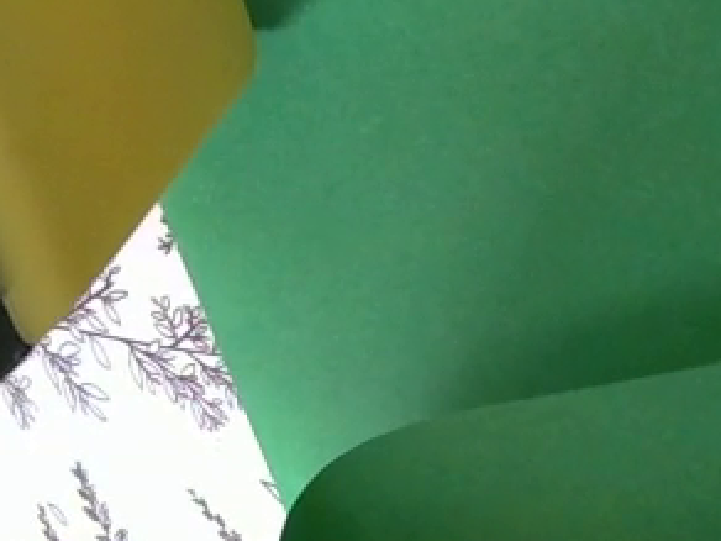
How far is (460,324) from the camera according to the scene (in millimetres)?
95

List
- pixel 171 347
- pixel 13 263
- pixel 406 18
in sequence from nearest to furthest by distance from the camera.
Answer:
pixel 13 263 → pixel 406 18 → pixel 171 347

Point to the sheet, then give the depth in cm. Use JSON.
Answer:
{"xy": [613, 75], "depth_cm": 7.8}

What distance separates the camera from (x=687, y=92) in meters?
0.075

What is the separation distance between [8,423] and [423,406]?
92mm

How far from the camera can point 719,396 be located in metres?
0.068

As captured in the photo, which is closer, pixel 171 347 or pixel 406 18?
pixel 406 18

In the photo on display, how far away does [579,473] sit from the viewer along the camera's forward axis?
0.240 feet

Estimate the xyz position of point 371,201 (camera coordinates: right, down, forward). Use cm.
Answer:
(0.1, -0.7, 9.7)

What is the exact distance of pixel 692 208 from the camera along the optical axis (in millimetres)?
77

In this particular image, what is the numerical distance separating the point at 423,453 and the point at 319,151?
3.5cm

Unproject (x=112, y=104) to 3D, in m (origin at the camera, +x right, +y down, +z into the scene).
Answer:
(-0.019, -0.013, 0.073)

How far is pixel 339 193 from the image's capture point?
0.324 ft

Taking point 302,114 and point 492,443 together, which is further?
point 302,114

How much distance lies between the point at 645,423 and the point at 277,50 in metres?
0.052

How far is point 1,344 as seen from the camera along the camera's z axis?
0.065 metres

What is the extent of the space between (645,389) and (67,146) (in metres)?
0.045

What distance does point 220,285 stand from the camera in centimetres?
11.4
